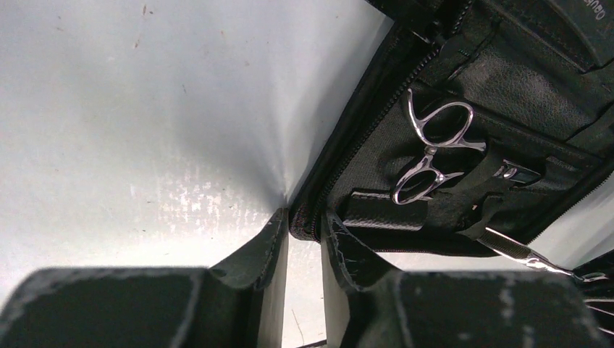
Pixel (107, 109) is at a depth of 9.4 cm.
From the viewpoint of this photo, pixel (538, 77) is 13.1 cm away.
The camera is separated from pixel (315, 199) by 14.3 cm.
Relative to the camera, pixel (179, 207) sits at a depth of 12.8 cm.
